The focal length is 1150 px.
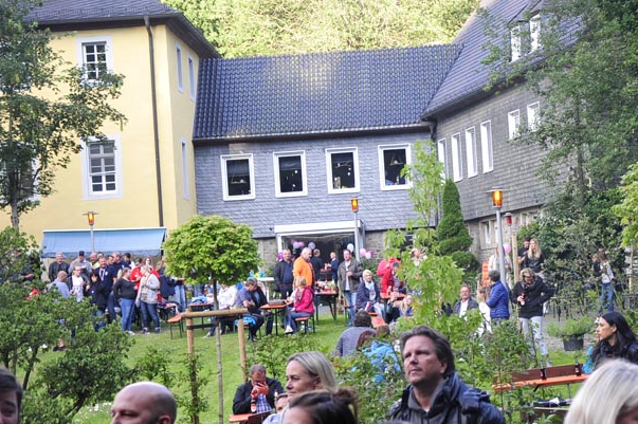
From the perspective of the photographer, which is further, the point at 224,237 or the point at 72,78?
the point at 72,78

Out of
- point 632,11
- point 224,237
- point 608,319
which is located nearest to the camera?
point 608,319

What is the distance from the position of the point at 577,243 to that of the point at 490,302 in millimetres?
3416

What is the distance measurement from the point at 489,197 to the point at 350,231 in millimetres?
6380

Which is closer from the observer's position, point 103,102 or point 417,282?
point 417,282

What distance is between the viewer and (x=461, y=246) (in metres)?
38.6

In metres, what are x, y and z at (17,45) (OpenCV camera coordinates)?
(-8.05, -4.44, 30.94)

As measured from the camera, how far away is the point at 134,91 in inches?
1517

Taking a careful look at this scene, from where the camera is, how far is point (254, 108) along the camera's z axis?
44.3 m

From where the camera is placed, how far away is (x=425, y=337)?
18.5 feet

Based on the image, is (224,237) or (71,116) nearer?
(224,237)

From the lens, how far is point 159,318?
2979cm

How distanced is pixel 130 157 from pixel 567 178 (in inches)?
587

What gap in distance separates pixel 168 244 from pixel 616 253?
37.4ft

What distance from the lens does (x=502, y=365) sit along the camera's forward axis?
10.8m

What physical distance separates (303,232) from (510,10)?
36.7 ft

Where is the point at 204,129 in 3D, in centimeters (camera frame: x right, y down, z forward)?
(-430, -311, 4337)

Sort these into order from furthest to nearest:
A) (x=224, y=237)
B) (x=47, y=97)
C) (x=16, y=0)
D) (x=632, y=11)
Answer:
(x=47, y=97) > (x=16, y=0) > (x=632, y=11) > (x=224, y=237)

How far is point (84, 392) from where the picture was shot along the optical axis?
432 inches

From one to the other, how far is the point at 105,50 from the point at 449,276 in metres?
30.3

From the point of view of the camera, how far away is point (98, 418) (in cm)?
1711

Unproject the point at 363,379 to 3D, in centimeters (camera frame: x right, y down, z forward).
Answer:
(38, 142, 971)

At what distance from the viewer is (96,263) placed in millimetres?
30982
